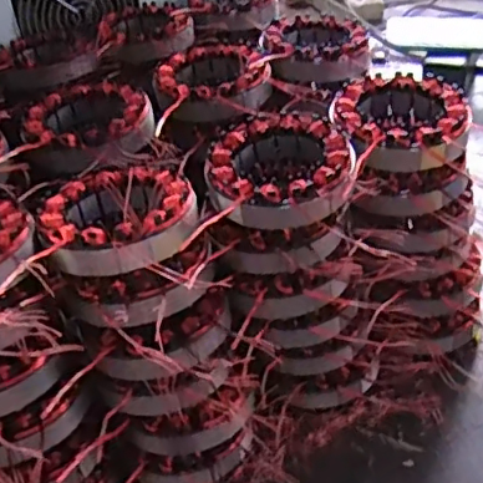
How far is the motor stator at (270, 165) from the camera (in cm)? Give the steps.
Edge pixels: (204, 167), (353, 167)
Actual size: about 9.0 cm
Size in the image = 353 - 204 = 149 px
Focal length: about 710 px
Distance = focal length * actual size / size in the image = 710 * 9.0 / 149 = 42.9 cm
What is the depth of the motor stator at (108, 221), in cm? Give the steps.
Edge pixels: (42, 238), (192, 188)
Actual size: about 9.0 cm
Size in the image = sqrt((192 - 42)^2 + (238 - 188)^2) = 158 px
Distance = focal length * actual size / size in the image = 710 * 9.0 / 158 = 40.4 cm
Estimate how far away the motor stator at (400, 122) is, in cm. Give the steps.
Edge pixels: (330, 118), (472, 118)
Actual size: about 9.1 cm
Size in the image = 472 - 330 = 142 px
Distance = focal length * actual size / size in the image = 710 * 9.1 / 142 = 45.5 cm
